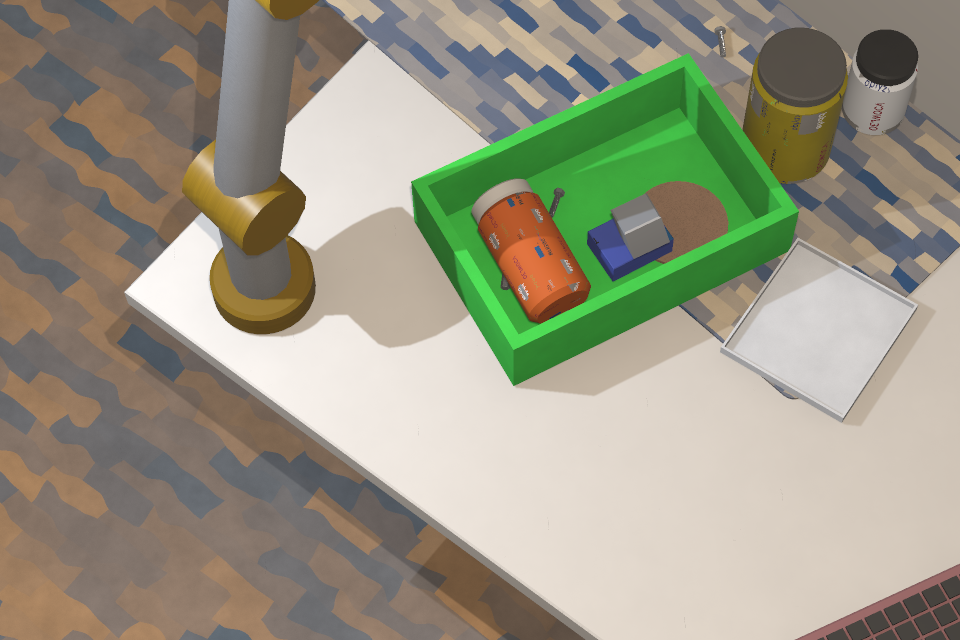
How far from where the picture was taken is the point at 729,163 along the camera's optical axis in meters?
2.093

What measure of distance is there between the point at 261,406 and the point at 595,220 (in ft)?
3.437

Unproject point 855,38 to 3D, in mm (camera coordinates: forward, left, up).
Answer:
(2652, -456, 342)

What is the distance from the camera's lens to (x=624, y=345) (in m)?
2.040

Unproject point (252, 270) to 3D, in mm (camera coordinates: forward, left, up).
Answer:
(1978, 206, 45)

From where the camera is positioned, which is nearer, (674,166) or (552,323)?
(552,323)

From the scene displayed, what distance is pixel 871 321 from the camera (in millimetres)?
2041

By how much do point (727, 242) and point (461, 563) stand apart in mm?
1035

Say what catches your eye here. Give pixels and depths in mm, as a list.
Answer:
- block (640, 225): 2003 mm

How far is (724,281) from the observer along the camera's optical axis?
2.063 meters

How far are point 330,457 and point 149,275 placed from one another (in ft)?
3.117

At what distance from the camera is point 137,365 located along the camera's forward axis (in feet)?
10.055

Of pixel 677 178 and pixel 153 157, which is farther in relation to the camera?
pixel 153 157

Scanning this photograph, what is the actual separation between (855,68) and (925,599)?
51.3cm

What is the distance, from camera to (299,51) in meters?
3.305

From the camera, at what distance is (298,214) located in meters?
1.922

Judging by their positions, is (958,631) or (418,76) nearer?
(958,631)

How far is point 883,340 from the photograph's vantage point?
6.666 feet
